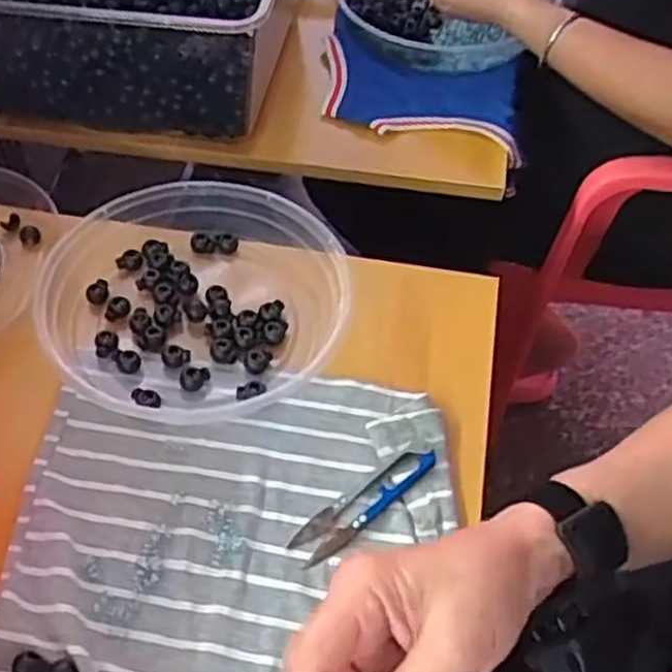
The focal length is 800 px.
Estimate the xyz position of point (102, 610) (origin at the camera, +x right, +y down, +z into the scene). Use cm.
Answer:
(-12.6, 14.8, 42.1)

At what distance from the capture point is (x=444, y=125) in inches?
29.88

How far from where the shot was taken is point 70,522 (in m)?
0.449

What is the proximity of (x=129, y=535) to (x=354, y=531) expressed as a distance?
0.128 metres

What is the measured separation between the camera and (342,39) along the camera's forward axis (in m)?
0.814

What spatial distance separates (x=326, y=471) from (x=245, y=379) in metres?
0.081

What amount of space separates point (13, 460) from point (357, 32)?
544 millimetres

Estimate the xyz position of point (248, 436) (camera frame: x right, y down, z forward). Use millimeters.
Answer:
(-55, 62, 496)

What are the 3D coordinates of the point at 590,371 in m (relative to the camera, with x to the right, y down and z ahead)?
(0.375, 0.052, 1.233)

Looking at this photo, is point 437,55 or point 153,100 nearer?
point 153,100

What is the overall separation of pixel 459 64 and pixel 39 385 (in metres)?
0.523

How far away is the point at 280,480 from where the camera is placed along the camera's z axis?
1.567ft

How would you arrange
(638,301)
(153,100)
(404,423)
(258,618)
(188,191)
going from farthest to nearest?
(638,301) > (153,100) > (188,191) > (404,423) > (258,618)

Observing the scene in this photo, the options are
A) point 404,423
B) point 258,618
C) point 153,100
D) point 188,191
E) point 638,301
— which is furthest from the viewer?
point 638,301

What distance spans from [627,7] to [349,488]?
0.469 m

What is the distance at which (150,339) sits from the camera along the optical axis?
52.9 centimetres

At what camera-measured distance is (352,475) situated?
1.581ft

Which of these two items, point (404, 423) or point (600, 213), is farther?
point (600, 213)

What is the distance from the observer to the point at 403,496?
18.50 inches

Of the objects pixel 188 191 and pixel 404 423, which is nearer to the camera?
pixel 404 423

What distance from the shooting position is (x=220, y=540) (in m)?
0.449

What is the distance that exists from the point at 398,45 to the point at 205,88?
215 millimetres

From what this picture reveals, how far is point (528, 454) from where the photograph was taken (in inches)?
43.74
